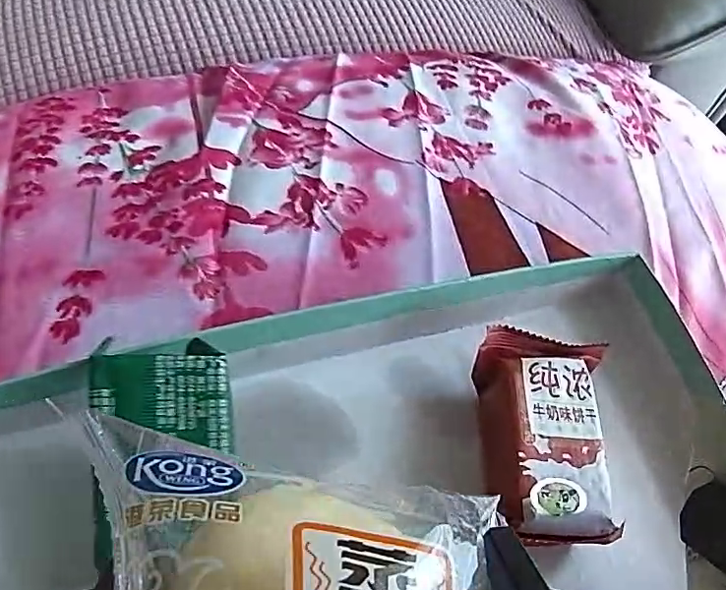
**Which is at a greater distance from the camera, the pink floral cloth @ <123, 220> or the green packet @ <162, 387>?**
the pink floral cloth

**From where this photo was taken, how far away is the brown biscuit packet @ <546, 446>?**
about 19.3 cm

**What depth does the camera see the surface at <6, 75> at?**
about 29.0 cm

